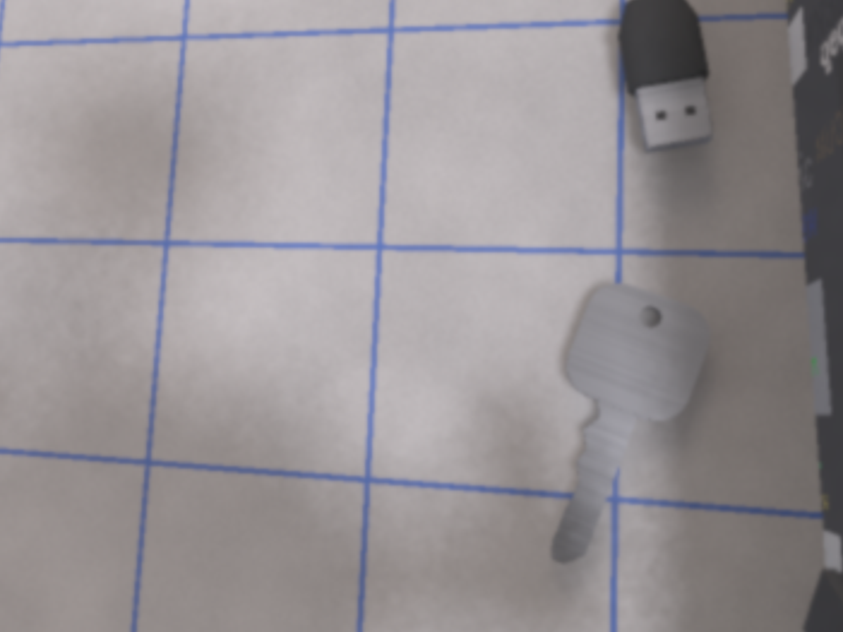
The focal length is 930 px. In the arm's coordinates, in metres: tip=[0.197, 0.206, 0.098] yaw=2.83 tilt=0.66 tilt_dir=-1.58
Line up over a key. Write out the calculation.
Key: at (625, 390)
Spot straight below the gripper: (429, 508)
Gap right in the picture ≈ 0.038 m
Gap up in the picture ≈ 0.023 m
Picture right, in the arm's axes = (cos(yaw), sin(yaw)) = (cos(2.83), sin(2.83)) = (-0.952, 0.307)
Picture up, in the arm's axes = (-sin(yaw), cos(yaw)) = (-0.307, -0.952)
Move = gap right × picture right + gap up × picture up = 0.038 × (-0.952, 0.307) + 0.023 × (-0.307, -0.952) = (-0.043, -0.010) m
New position = tip + move = (0.197, 0.206) + (-0.043, -0.010) = (0.154, 0.196) m
Length of the move = √((-0.043)² + (-0.010)²) = 0.044 m
Already lined up (within 0.02 m)? 0.044 ≥ 0.02, so no
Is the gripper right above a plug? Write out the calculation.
Plug: at (666, 70)
Spot straight below the gripper: (429, 508)
Gap right in the picture ≈ 0.047 m
Gap up in the picture ≈ 0.082 m
Picture right, in the arm's axes = (cos(yaw), sin(yaw)) = (cos(2.83), sin(2.83)) = (-0.952, 0.307)
Picture up, in the arm's axes = (-sin(yaw), cos(yaw)) = (-0.307, -0.952)
Move = gap right × picture right + gap up × picture up = 0.047 × (-0.952, 0.307) + 0.082 × (-0.307, -0.952) = (-0.070, -0.064) m
New position = tip + move = (0.197, 0.206) + (-0.070, -0.064) = (0.127, 0.142) m
Length of the move = √((-0.070)² + (-0.064)²) = 0.095 m
Lined up (within 0.02 m)? 0.095 ≥ 0.02, so no
